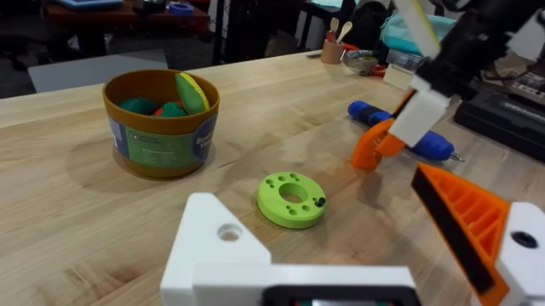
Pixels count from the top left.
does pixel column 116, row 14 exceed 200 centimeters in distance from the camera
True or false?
False
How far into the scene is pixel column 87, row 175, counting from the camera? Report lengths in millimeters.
Roughly 374 millimeters
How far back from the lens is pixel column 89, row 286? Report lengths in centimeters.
Roughly 27.2 centimeters
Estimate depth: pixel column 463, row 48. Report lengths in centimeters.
Roughly 30.8 centimeters
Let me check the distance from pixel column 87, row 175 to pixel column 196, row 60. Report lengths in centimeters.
Roughly 252.6 centimeters
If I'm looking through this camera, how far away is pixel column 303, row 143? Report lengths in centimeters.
Roughly 51.6 centimeters
